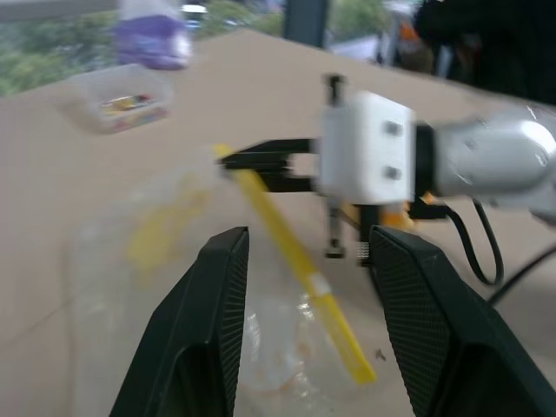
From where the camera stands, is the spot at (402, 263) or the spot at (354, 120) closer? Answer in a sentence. The spot at (402, 263) is nearer the lens.
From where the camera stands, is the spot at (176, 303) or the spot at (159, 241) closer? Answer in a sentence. The spot at (176, 303) is nearer the lens.
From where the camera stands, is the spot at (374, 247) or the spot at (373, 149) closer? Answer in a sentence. The spot at (374, 247) is nearer the lens.
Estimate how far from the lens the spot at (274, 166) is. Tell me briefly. About 8.9 inches.
